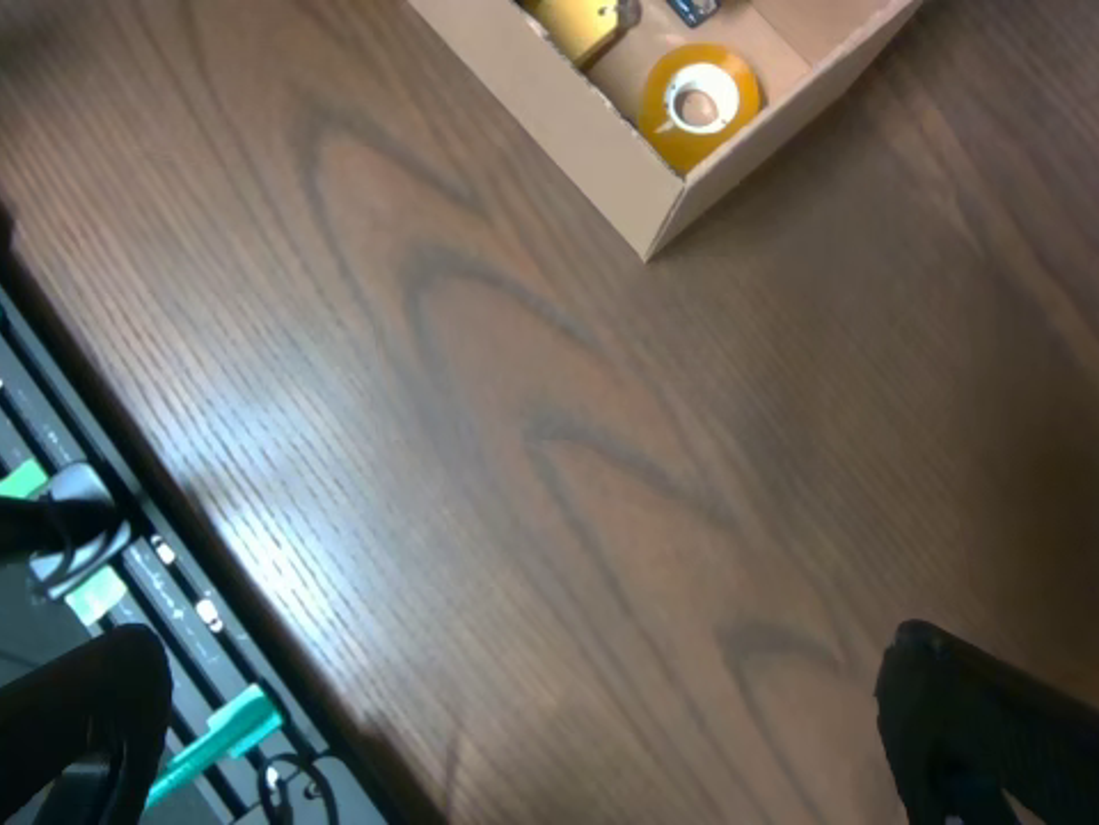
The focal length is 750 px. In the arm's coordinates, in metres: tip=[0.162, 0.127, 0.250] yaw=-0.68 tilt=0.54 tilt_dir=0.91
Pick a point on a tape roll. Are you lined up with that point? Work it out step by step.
Tape roll: pixel (699, 101)
Spot straight below the gripper: (521, 542)
Gap right in the image ≈ 0.086 m
Gap up in the image ≈ 0.211 m
Image right, in the arm's axes = (cos(yaw), sin(yaw)) = (cos(-0.68), sin(-0.68)) = (0.778, -0.629)
Image up, in the arm's axes = (-sin(yaw), cos(yaw)) = (0.629, 0.778)
Move = gap right × image right + gap up × image up = 0.086 × (0.778, -0.629) + 0.211 × (0.629, 0.778) = (0.200, 0.110) m
New position = tip + move = (0.162, 0.127) + (0.200, 0.110) = (0.362, 0.237) m
Length of the move = √(0.200² + 0.110²) = 0.228 m
Lined up (within 0.02 m)? 0.228 ≥ 0.02, so no
